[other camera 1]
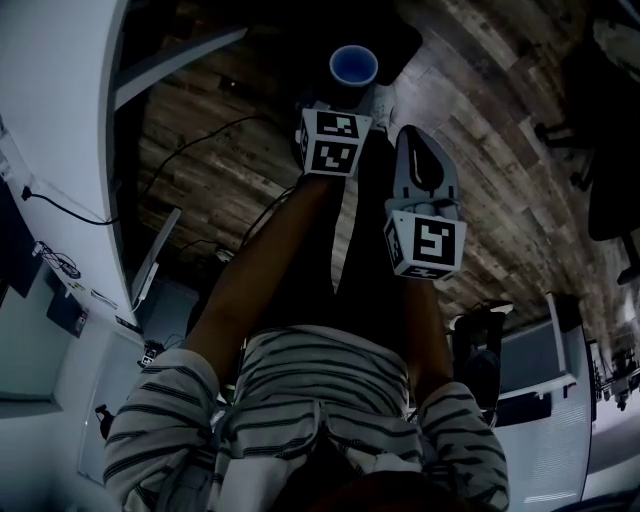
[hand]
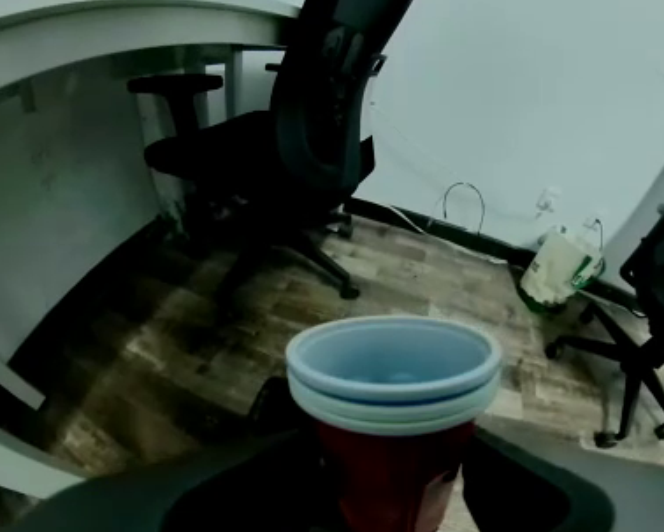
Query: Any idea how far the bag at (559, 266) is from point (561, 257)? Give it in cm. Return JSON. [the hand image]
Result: {"result_cm": 3.5}
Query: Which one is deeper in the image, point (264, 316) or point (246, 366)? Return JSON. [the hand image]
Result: {"result": "point (264, 316)"}
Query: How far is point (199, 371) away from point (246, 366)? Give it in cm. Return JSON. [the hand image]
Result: {"result_cm": 13.4}
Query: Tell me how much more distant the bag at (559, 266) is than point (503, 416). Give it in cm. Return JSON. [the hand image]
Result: {"result_cm": 21.2}
